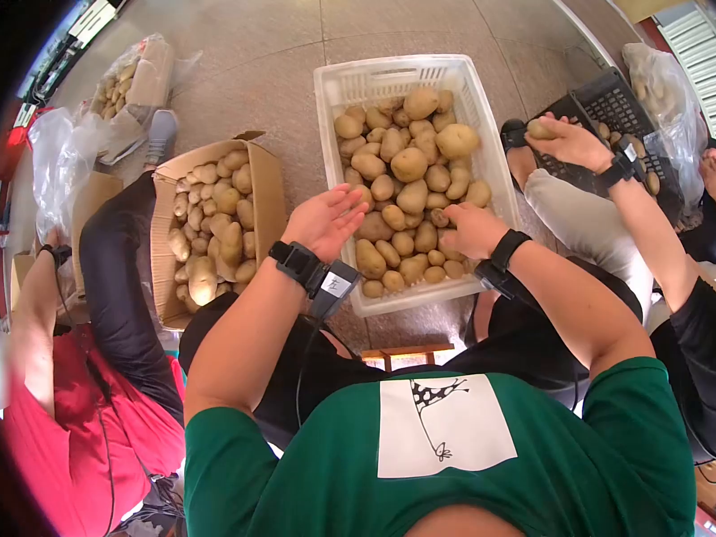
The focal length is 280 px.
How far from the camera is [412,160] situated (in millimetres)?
478

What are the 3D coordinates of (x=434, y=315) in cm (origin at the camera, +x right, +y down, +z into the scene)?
(20.0, 12.5, 70.1)

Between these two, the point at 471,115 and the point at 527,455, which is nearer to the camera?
the point at 527,455

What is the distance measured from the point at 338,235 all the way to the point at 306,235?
0.244ft

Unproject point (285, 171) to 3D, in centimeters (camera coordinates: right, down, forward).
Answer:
(-20.1, -26.1, 69.7)

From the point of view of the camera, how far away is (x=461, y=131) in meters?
0.444

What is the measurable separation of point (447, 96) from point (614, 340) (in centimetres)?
57.1

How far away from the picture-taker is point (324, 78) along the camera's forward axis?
1.419 ft

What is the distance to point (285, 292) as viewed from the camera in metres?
0.291

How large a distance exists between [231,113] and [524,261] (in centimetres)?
87.1

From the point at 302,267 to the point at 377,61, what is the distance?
418 millimetres

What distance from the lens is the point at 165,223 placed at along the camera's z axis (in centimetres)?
57.7

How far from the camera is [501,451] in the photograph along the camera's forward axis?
16.6 centimetres

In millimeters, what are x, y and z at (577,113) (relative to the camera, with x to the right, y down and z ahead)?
(470, -360, 390)

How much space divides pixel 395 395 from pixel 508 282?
0.210 meters

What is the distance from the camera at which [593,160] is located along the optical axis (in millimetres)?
238

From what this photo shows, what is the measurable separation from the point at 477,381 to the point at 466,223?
0.215 metres

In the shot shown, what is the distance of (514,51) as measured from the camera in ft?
2.095

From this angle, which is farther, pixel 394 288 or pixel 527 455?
pixel 394 288

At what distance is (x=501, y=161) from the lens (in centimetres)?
41.3
